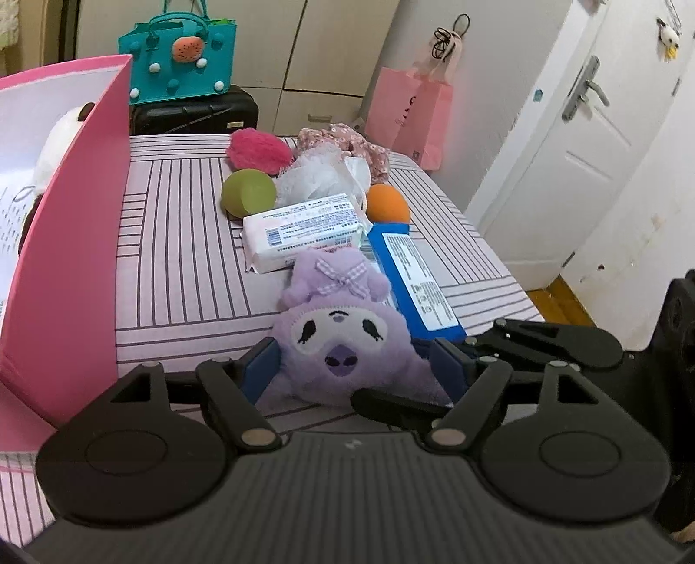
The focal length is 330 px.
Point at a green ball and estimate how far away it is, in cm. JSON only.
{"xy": [248, 193], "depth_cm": 22.7}
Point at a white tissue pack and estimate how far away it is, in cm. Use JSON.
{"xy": [300, 230], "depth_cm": 21.8}
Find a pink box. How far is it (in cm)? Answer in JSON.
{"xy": [74, 260], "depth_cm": 10.1}
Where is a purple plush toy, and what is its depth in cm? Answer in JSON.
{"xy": [335, 343], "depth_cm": 14.2}
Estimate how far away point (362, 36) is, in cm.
94.0
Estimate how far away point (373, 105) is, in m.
0.99
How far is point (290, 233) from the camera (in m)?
0.22
